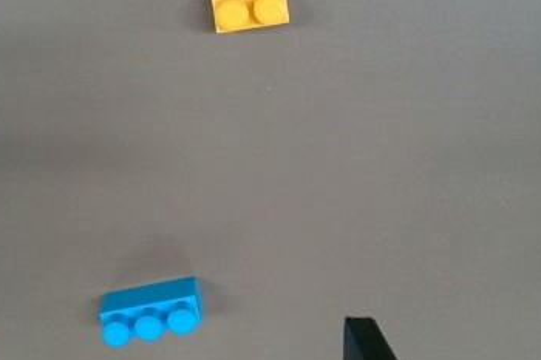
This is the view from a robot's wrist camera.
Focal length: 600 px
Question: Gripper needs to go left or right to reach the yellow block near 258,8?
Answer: right

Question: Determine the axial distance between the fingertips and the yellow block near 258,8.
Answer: 342 mm

